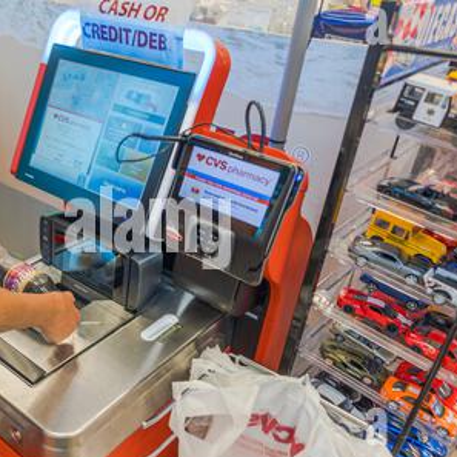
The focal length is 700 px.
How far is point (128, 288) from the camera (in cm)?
136.3
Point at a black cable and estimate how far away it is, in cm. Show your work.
Position in the image: (190, 133)
Endpoints: (116, 153), (266, 122)
Apparent size = √((266 − 116)² + (153 − 122)²) = 153 px
Physical size ≈ 26.9 cm
Distance from the camera = focal length × physical size ÷ apparent size = 700 × 26.9 ÷ 153 = 123.1 cm
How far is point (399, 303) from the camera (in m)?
1.61
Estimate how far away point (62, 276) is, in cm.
148.2
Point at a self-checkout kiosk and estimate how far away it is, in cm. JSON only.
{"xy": [128, 286], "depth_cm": 136.1}
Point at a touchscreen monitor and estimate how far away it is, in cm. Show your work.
Position in the image: (102, 125)
Endpoints: (26, 182), (180, 71)
Apparent size = √((180 − 26)² + (182 − 71)²) = 190 px
Physical size ≈ 35.9 cm
Distance from the camera = focal length × physical size ÷ apparent size = 700 × 35.9 ÷ 190 = 132.3 cm
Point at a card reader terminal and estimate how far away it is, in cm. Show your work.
Position in the image: (230, 200)
Endpoints: (220, 142), (240, 280)
Apparent size = √((240 − 220)² + (280 − 142)²) = 139 px
Physical size ≈ 24.3 cm
Distance from the camera = focal length × physical size ÷ apparent size = 700 × 24.3 ÷ 139 = 122.4 cm
